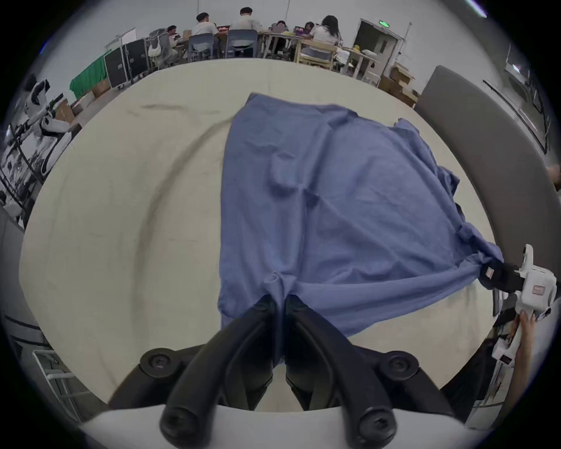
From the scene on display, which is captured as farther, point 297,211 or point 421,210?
point 421,210

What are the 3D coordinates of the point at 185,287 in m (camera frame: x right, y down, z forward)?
(-0.102, 0.067, 0.150)

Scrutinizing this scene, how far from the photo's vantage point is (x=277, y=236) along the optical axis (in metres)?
0.173

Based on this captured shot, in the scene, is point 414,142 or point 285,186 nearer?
point 285,186

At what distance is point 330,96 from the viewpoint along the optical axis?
0.427 meters

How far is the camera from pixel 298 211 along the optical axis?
7.38 inches

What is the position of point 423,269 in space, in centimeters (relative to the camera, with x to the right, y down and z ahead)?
(21.0, 6.4, 17.9)

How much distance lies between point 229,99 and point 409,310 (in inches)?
21.77

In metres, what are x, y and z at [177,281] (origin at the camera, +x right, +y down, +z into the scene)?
(-0.112, 0.060, 0.151)

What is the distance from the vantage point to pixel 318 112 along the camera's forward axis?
340 millimetres

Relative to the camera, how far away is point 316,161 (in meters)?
0.249

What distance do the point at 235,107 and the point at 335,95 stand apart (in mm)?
370

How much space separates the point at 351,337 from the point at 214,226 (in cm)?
20.1

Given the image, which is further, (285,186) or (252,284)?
(285,186)

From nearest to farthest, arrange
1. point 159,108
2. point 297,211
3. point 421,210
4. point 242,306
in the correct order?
point 242,306 < point 297,211 < point 421,210 < point 159,108

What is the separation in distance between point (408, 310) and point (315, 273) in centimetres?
15.3

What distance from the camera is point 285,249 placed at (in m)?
0.165

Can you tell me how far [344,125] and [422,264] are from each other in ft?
1.112

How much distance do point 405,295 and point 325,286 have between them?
118 mm

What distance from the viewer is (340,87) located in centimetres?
52.4

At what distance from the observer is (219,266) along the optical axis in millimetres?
166

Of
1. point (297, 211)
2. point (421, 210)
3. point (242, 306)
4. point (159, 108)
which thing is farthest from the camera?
point (159, 108)

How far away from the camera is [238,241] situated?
0.572 feet
